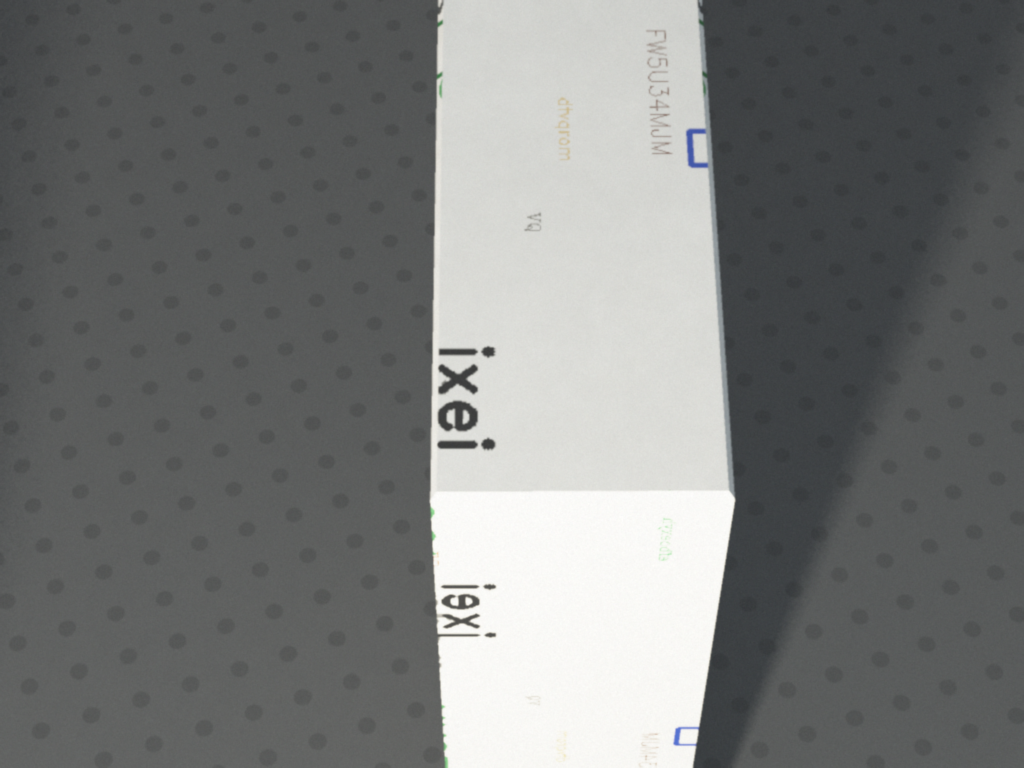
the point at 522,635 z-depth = 13.8 inches
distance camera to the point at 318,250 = 21.5 inches
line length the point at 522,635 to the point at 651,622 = 0.8 inches
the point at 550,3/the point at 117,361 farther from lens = The point at 117,361
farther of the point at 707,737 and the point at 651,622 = The point at 707,737
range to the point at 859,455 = 20.3 inches
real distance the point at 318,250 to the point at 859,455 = 5.3 inches
